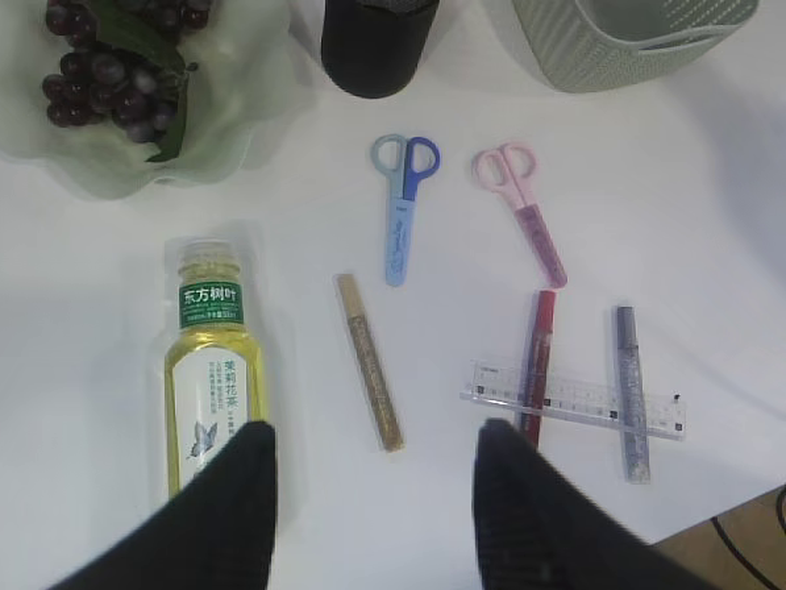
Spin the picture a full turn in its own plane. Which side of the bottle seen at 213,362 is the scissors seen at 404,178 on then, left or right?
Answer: right
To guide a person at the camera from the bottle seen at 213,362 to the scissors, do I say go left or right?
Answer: right
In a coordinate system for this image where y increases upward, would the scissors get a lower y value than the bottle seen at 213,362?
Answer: no
